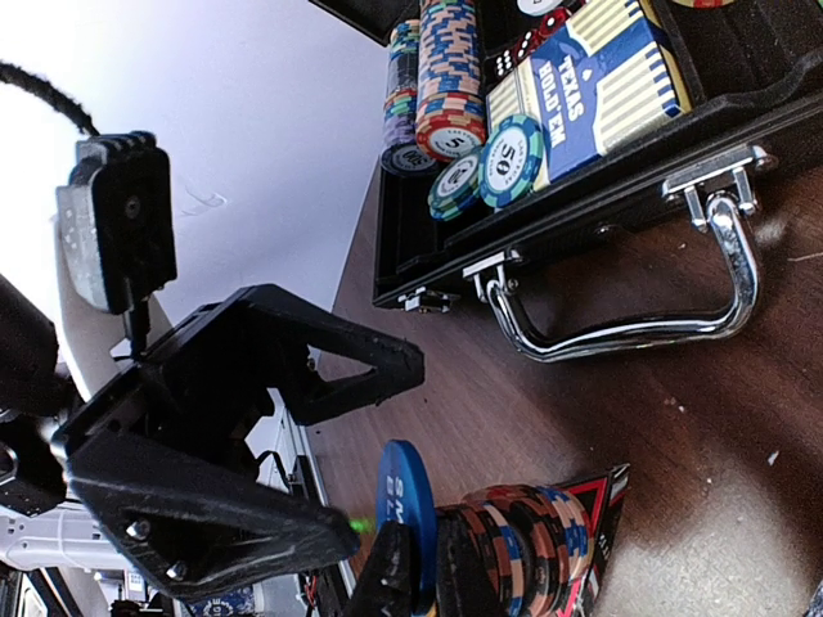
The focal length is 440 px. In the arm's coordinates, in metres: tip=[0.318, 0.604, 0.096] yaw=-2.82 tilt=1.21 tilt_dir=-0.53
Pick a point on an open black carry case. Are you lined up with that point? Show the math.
Open black carry case: at (605, 193)
Going straight down, the gripper lands at: (605, 506)
Gap right in the image ≈ 0.035 m
Gap up in the image ≈ 0.087 m
Image right, in the arm's axes = (cos(yaw), sin(yaw)) = (cos(-2.82), sin(-2.82)) = (-0.949, -0.316)
Image up, in the arm's axes = (-sin(yaw), cos(yaw)) = (0.316, -0.949)
Move = gap right × image right + gap up × image up = 0.035 × (-0.949, -0.316) + 0.087 × (0.316, -0.949) = (-0.006, -0.094) m
Goal = tip + move = (0.318, 0.604) + (-0.006, -0.094) = (0.312, 0.510) m
Length of the move = √((-0.006)² + (-0.094)²) = 0.094 m
Lined up (within 0.02 m)? 0.094 ≥ 0.02, so no
